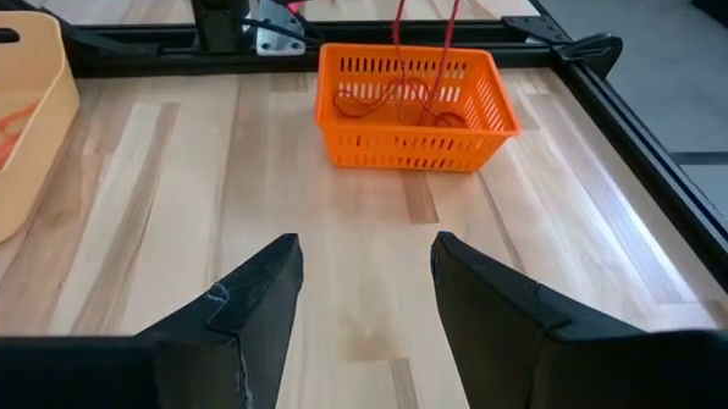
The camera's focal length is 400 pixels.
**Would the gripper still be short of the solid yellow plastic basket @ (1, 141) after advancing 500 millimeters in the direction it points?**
no

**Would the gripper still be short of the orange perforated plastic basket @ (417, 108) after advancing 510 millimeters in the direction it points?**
no

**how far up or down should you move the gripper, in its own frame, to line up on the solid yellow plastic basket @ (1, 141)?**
down by 25 millimeters

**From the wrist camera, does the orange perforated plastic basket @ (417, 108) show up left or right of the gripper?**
right

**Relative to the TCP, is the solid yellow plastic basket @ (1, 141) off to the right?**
no

